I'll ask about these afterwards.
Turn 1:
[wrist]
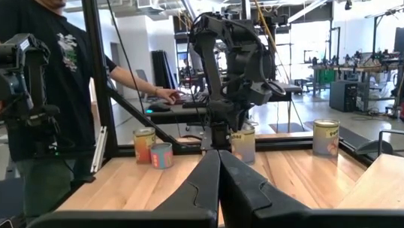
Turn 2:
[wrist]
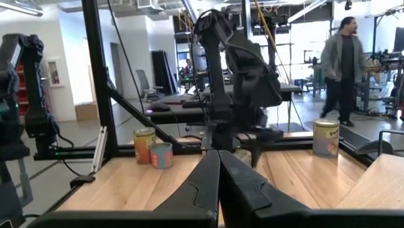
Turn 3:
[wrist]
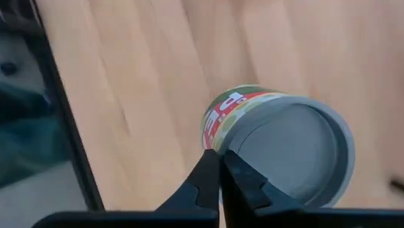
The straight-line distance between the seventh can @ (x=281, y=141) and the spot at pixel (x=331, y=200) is 1.4 in.
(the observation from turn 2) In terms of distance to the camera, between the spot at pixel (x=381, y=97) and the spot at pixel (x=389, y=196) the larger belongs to the spot at pixel (x=381, y=97).
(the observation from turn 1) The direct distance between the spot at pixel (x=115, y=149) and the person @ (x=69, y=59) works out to 14.1 in.
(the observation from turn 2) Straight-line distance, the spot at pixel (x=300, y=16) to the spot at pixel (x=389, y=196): 224.0 in.
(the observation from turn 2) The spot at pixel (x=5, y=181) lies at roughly 52.0 in from the camera.
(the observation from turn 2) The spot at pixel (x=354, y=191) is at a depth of 9.7 in.
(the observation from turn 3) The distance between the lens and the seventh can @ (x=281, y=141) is 4.6 in.
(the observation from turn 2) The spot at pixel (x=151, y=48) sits 205.8 in from the camera.
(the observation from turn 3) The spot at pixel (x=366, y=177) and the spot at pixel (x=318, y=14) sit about 6.3 in from each other.
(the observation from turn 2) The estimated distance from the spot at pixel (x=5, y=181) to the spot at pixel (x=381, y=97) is 212.4 in.
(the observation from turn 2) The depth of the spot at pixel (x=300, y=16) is 203.4 in.
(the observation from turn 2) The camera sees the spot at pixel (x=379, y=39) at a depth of 190.7 in.
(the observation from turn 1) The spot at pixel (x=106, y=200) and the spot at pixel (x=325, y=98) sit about 236.6 in from each other.
